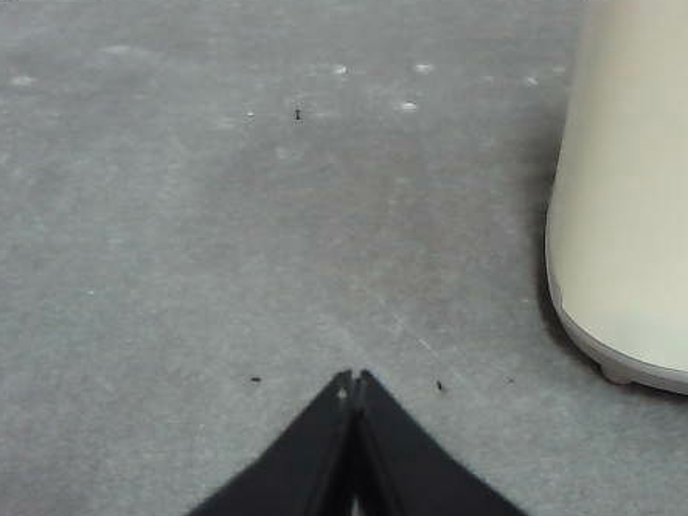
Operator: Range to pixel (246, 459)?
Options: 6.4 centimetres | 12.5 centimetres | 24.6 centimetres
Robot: 24.6 centimetres
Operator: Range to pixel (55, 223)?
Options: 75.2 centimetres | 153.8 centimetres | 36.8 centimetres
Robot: 36.8 centimetres
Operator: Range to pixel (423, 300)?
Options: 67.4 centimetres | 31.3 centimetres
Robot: 31.3 centimetres
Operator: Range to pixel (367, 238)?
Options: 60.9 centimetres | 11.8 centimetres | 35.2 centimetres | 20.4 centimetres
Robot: 35.2 centimetres
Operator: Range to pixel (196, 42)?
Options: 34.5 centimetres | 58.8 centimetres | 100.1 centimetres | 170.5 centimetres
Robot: 58.8 centimetres
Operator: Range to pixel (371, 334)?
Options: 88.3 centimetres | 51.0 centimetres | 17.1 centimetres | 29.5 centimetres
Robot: 29.5 centimetres
